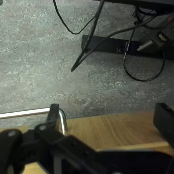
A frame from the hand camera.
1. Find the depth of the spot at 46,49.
38.4 inches
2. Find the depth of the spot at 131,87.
38.6 inches
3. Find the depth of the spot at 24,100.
38.5 inches
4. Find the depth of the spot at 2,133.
4.1 inches
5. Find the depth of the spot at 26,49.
38.3 inches
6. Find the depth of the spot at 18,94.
38.4 inches
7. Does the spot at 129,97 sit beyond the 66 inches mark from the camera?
no
